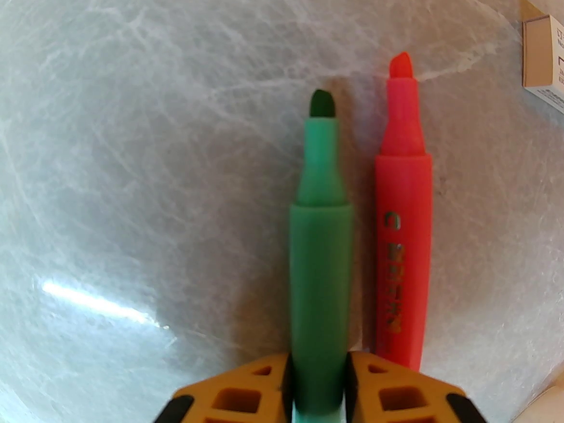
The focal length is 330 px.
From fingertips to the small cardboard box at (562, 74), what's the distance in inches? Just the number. 5.0
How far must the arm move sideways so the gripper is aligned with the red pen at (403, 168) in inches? 0.8 right
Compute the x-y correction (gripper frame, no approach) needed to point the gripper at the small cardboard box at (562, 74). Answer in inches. 3.4 right, 3.4 up
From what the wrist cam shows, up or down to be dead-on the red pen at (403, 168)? up
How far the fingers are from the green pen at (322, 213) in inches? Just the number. 1.9
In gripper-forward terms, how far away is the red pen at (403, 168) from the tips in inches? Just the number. 0.4
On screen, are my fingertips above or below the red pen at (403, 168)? below
